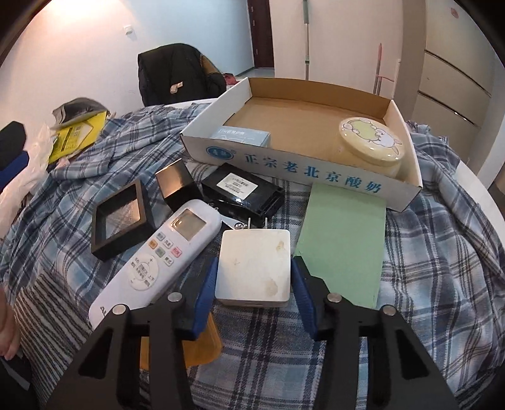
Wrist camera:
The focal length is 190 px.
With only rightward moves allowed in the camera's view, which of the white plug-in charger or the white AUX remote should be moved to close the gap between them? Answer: the white AUX remote
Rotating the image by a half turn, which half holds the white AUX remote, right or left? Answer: right
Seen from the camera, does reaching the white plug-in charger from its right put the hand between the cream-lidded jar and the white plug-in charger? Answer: yes
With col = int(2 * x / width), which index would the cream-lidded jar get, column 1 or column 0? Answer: column 1
